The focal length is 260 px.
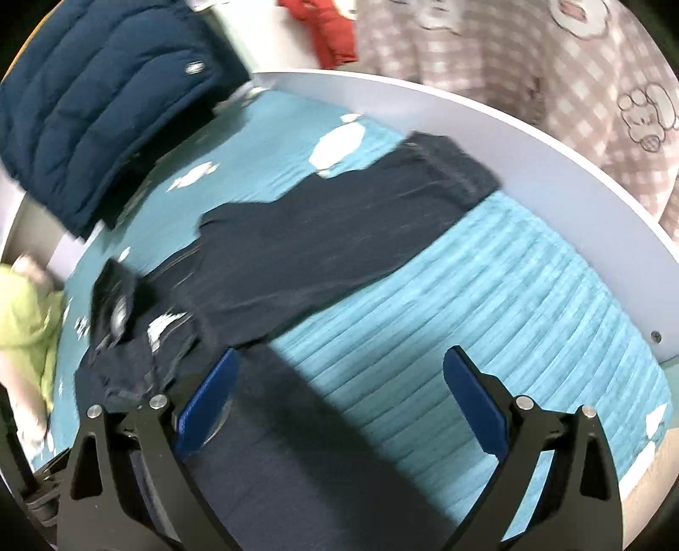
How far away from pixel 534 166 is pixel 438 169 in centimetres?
10.3

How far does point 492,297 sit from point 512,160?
0.434ft

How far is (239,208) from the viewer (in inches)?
12.23

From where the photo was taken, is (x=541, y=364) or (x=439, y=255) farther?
(x=439, y=255)

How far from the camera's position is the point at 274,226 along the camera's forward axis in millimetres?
284

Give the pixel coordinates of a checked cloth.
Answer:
[551,85]

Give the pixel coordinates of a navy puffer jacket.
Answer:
[106,98]

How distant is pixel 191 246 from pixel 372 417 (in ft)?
1.126

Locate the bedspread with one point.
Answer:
(487, 331)

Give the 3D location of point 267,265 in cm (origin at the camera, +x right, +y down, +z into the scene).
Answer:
(-7.3, -1.2, 25.7)

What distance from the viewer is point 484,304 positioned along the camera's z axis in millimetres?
191

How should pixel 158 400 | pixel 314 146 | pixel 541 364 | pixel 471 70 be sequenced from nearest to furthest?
1. pixel 158 400
2. pixel 541 364
3. pixel 471 70
4. pixel 314 146

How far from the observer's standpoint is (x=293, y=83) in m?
0.485

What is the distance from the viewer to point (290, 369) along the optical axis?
21.0 centimetres

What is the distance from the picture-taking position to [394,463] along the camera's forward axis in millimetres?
155

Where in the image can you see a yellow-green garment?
(21, 313)

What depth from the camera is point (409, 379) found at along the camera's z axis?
0.606 ft

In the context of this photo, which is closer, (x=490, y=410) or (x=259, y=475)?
(x=490, y=410)

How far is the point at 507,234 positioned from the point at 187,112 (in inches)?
26.59

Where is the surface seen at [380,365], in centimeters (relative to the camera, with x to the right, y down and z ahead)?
(3.2, 7.0, 19.7)

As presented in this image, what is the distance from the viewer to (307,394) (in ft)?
0.638
